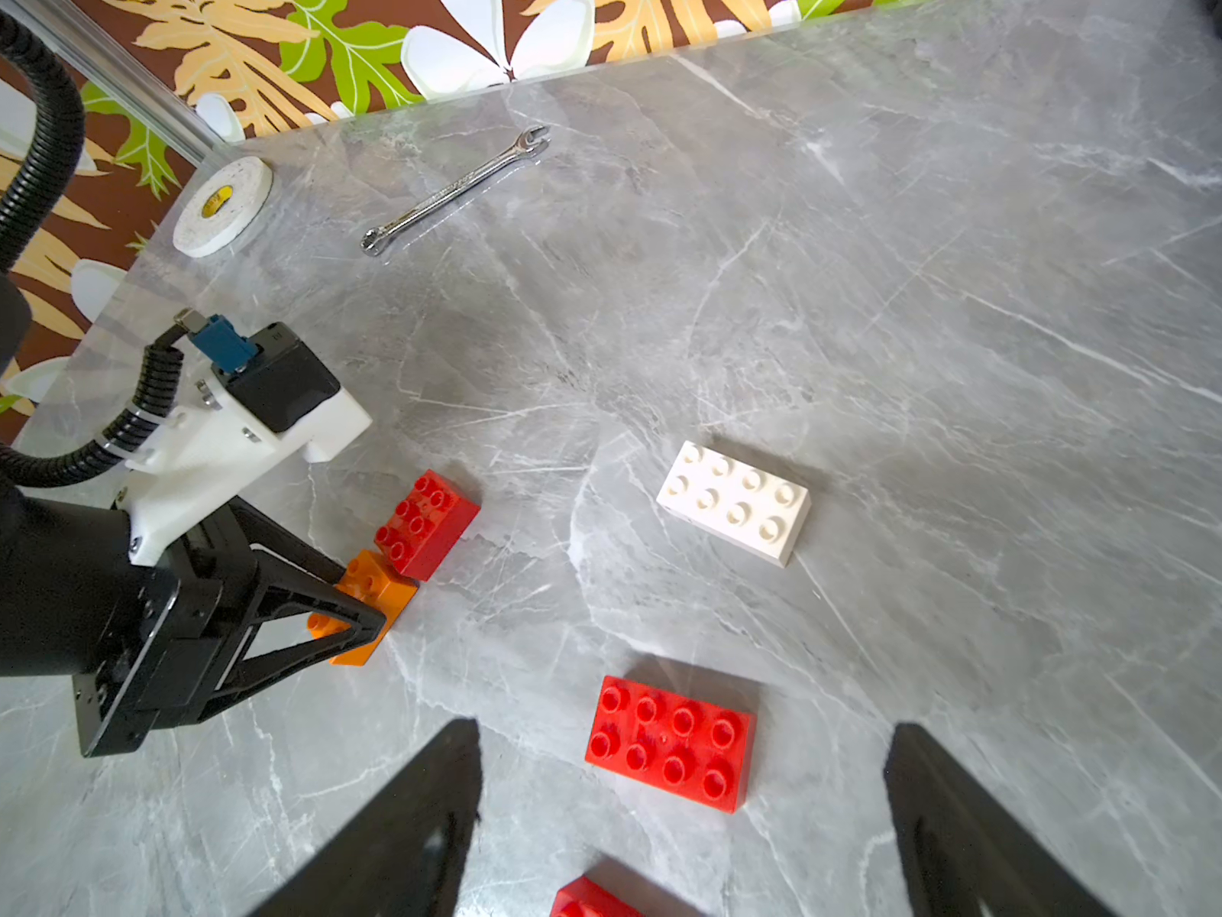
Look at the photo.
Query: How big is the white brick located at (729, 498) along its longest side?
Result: 6.5 centimeters.
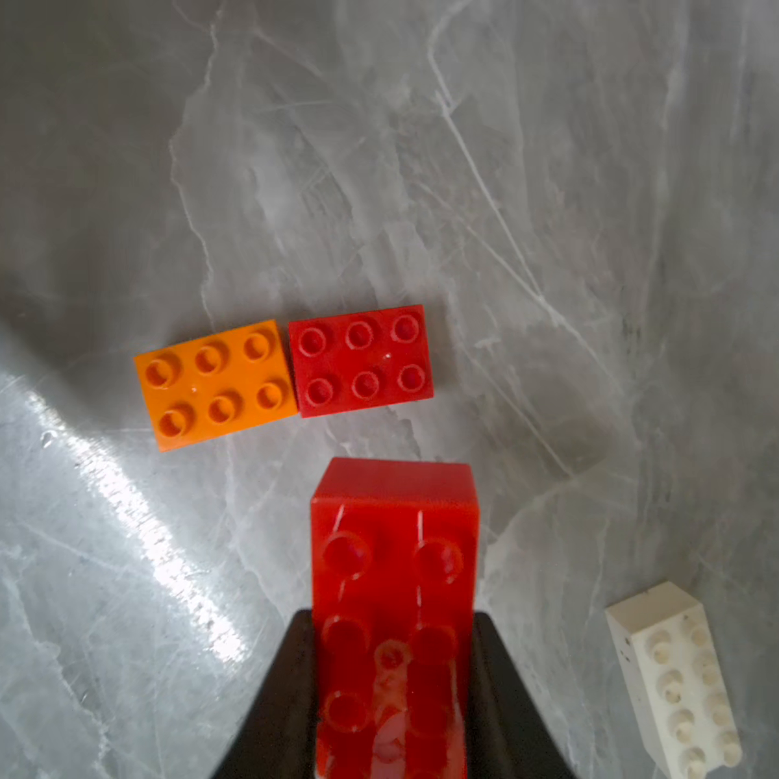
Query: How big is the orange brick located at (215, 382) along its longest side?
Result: 4.8 centimeters.
